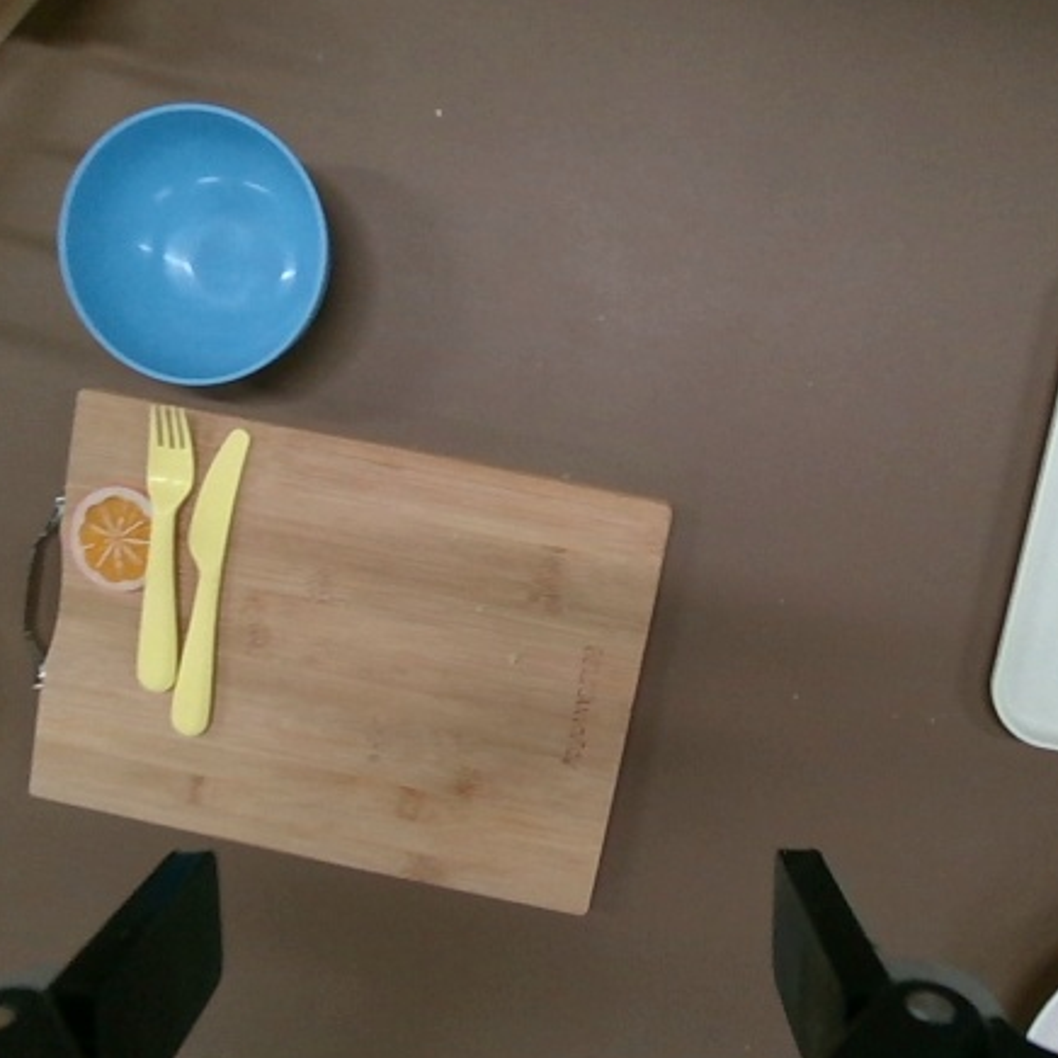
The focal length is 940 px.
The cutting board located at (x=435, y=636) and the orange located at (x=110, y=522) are 191 millimeters apart.
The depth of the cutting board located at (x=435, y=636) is 517 millimeters.
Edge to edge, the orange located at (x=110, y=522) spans 45 millimeters.
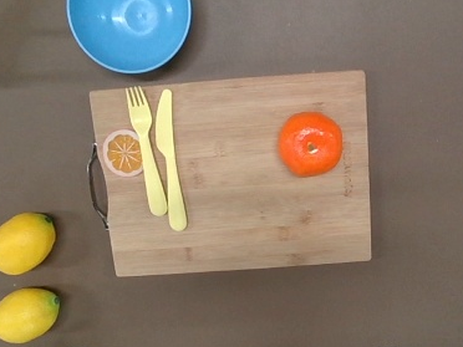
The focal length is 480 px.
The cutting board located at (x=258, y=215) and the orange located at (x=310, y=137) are 133 millimeters apart.
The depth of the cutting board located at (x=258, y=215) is 607 millimeters.
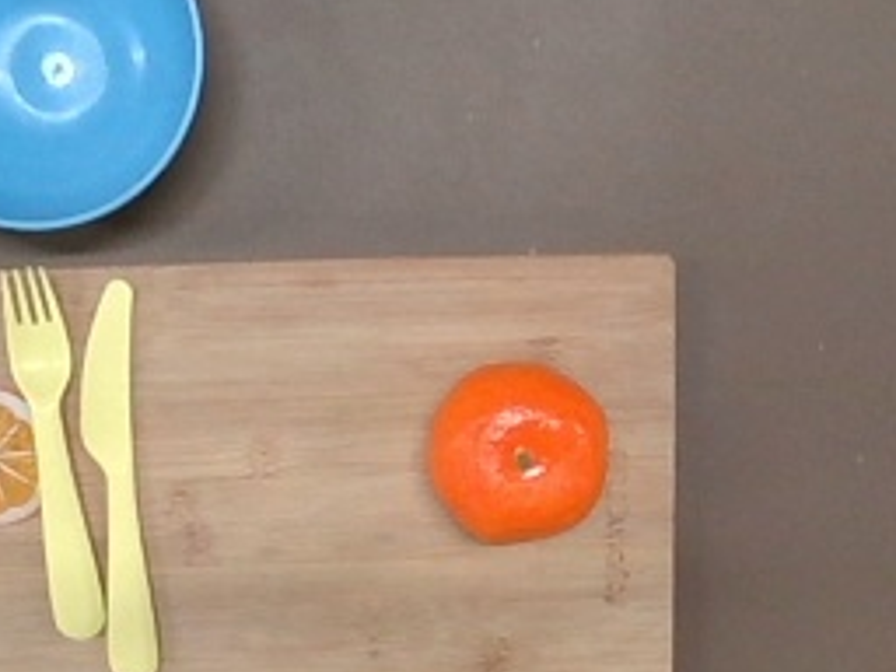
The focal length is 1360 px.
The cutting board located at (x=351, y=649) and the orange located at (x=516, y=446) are 131 millimeters apart.
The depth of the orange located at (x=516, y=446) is 537 millimeters.
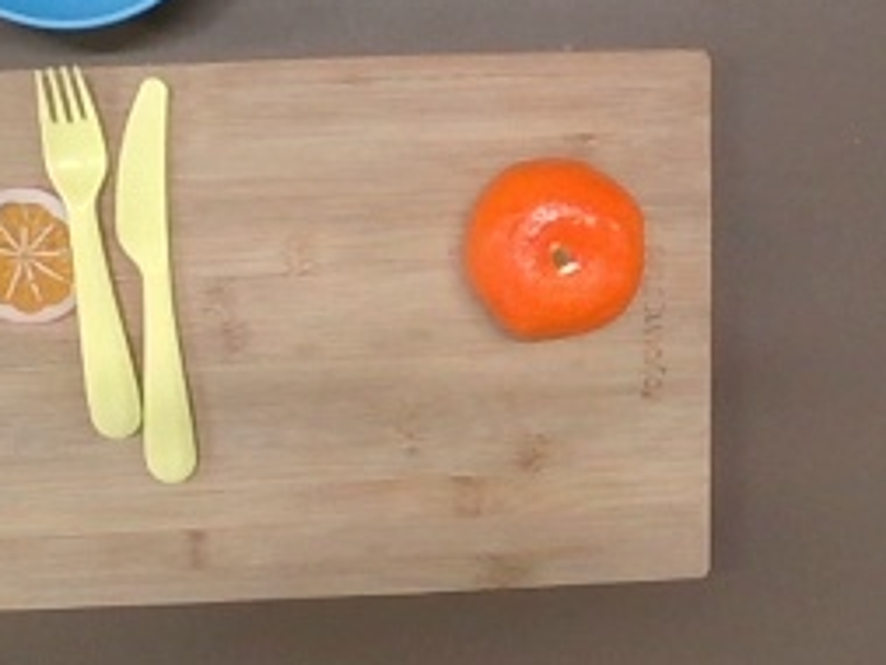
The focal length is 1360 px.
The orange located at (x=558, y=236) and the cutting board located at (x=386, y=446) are 134 millimeters apart.
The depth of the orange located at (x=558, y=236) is 537 millimeters.
